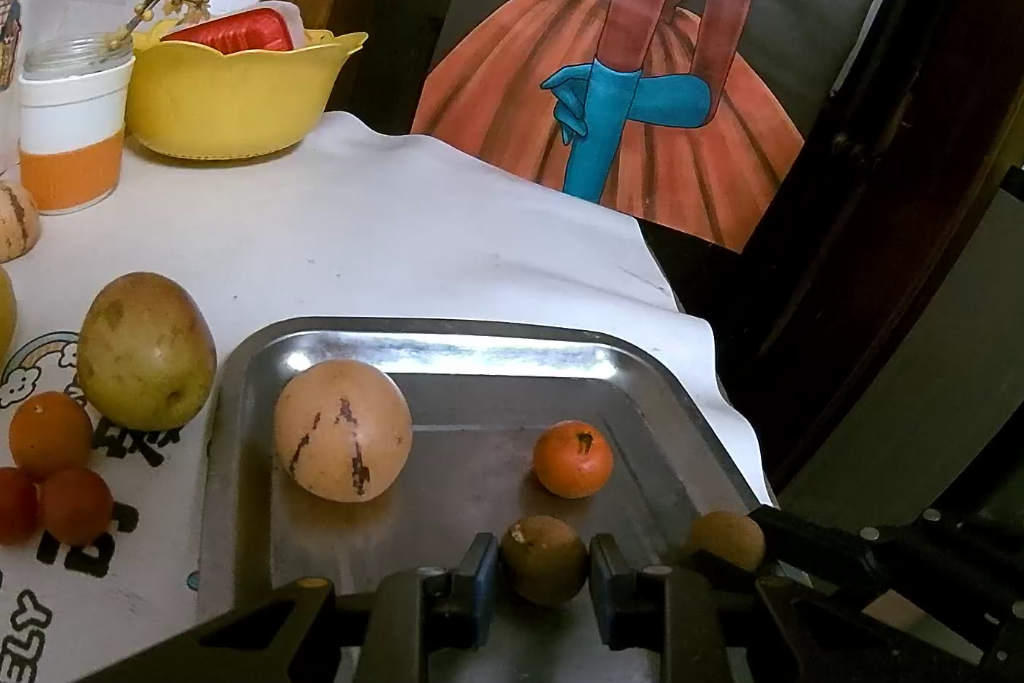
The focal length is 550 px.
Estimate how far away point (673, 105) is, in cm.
68.9
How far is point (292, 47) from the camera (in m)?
0.28
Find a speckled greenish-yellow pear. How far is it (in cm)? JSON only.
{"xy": [146, 352], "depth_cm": 13.1}
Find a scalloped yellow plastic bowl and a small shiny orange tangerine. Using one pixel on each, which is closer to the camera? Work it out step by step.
Scalloped yellow plastic bowl: pixel (238, 99), depth ≈ 27.2 cm
Small shiny orange tangerine: pixel (573, 460), depth ≈ 19.1 cm
Comparison: 19.1 < 27.2
Closer: small shiny orange tangerine
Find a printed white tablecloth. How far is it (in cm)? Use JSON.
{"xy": [407, 224], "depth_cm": 34.0}
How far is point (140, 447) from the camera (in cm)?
15.1
